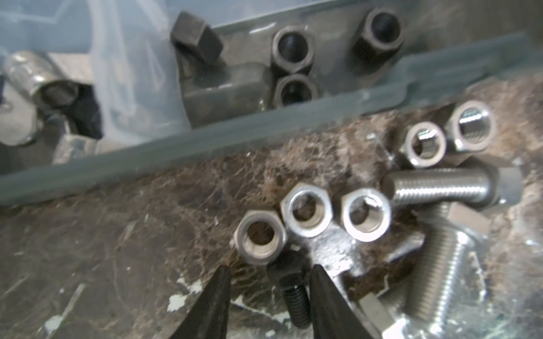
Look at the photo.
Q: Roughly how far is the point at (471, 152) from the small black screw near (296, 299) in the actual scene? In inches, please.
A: 4.4 inches.
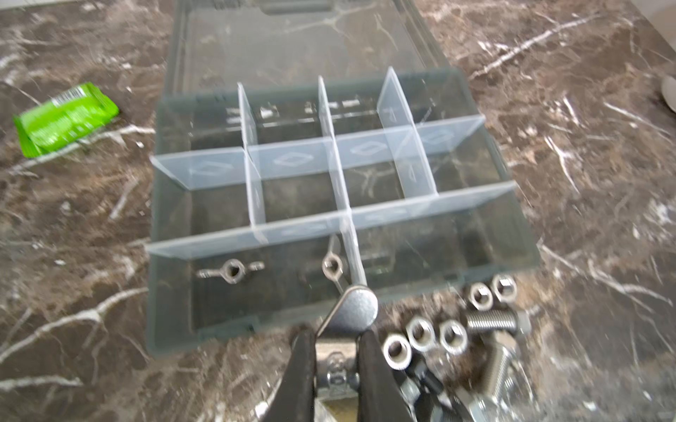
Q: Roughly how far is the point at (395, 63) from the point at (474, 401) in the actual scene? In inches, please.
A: 13.4 inches.
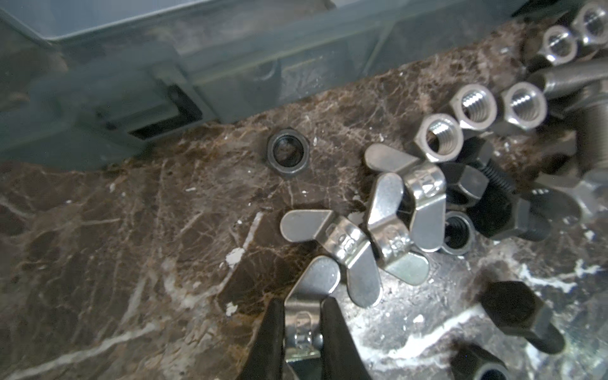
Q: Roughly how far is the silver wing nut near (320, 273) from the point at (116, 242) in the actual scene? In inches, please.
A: 3.9 inches.
